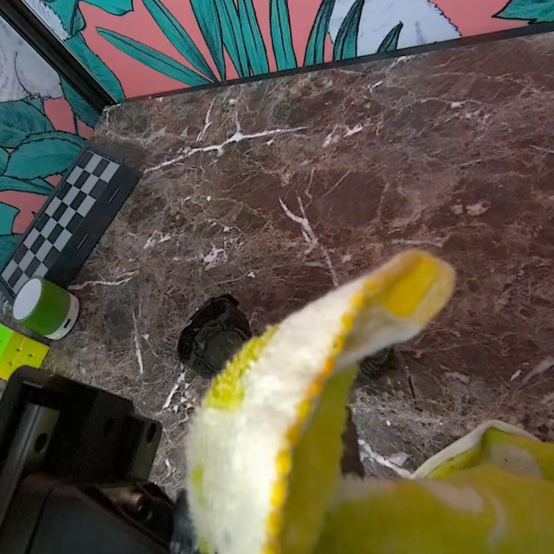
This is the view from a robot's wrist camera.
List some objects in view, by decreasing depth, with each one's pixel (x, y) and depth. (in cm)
1. green and white jar: [41, 305], 54.4 cm
2. black plastic object: [212, 338], 39.2 cm

